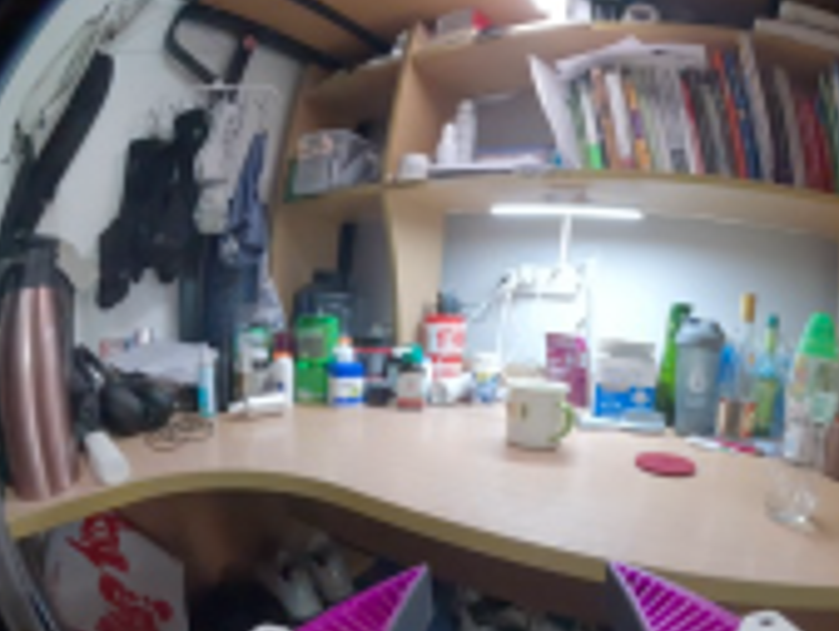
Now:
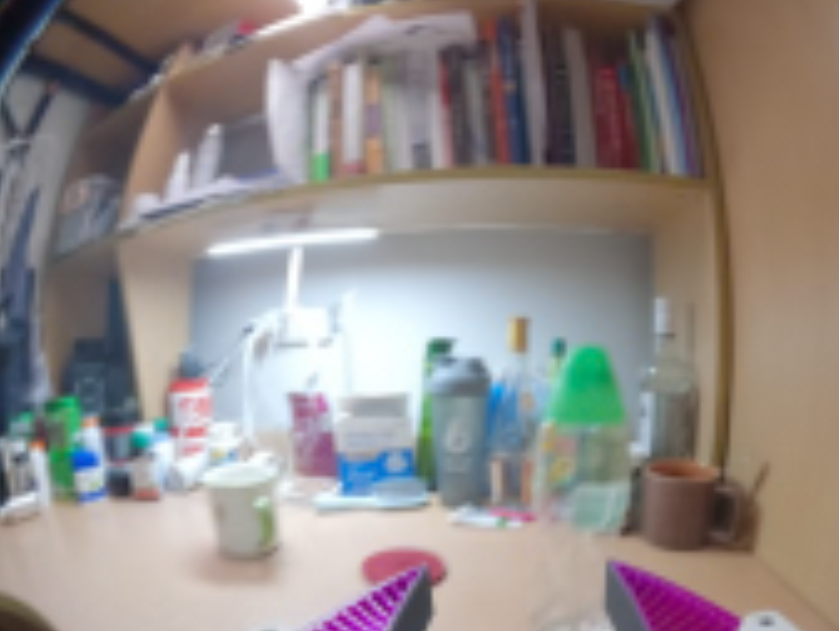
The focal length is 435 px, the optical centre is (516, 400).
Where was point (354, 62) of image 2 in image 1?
[612, 71]
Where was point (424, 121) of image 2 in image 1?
[678, 132]
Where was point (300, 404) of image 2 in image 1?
[558, 344]
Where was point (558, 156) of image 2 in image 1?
[781, 176]
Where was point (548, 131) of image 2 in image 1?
[774, 155]
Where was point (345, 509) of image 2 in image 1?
[600, 428]
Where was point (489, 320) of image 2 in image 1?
[710, 293]
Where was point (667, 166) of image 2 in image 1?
out of view
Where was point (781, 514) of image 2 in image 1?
out of view
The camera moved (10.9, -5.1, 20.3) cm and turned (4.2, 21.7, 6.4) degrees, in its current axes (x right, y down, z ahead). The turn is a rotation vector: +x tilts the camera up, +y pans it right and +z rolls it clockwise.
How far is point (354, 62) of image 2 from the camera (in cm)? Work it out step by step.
Match in image 1: (612, 71)
Lens distortion: too large to triangulate
Depth ≈ 47.7 cm
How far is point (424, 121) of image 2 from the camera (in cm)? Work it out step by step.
Match in image 1: (678, 132)
Lens distortion: too large to triangulate
Depth ≈ 51.9 cm
